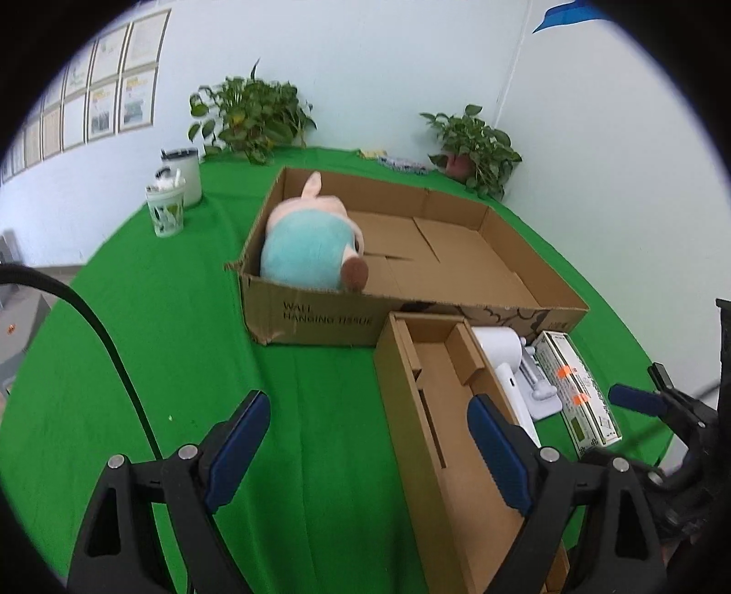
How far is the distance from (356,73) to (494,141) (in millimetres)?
603

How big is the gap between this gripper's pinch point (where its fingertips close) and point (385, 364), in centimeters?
9.3

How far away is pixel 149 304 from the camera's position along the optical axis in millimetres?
238

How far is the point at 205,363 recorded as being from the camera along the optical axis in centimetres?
20.9

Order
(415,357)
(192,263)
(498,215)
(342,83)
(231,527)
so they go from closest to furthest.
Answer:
(231,527) → (415,357) → (192,263) → (498,215) → (342,83)

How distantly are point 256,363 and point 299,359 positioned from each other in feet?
0.125

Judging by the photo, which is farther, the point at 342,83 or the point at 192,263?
the point at 342,83

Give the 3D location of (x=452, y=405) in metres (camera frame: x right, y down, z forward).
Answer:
(0.068, 0.073, 0.210)

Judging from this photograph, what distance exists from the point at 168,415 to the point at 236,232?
27.8cm

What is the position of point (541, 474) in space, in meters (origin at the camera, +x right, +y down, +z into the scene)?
(0.051, 0.047, 0.061)

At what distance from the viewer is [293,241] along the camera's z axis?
20.5 cm

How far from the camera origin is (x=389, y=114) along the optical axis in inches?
36.76

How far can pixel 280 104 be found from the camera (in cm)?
71.3

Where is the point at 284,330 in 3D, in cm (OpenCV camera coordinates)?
(-6.9, 1.4, 22.6)

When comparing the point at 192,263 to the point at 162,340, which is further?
the point at 192,263

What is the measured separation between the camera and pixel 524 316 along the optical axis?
0.902ft

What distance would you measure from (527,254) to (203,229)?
54.7 cm

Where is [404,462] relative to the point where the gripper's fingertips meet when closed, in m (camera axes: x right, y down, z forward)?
(0.026, 0.066, 0.039)

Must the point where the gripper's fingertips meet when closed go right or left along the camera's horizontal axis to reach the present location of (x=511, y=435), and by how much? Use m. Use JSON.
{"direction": "right", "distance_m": 0.048}

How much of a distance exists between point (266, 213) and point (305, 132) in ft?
2.994

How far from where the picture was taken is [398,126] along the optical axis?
0.976 metres

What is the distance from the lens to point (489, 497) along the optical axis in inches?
6.05

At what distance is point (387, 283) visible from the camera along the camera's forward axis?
0.346 m

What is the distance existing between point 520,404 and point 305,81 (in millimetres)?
1193

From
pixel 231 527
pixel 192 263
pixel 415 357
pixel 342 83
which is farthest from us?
pixel 342 83

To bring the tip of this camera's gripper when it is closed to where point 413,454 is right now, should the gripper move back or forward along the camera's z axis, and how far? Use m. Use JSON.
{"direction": "forward", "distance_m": 0.030}

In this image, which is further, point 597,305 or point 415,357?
point 597,305
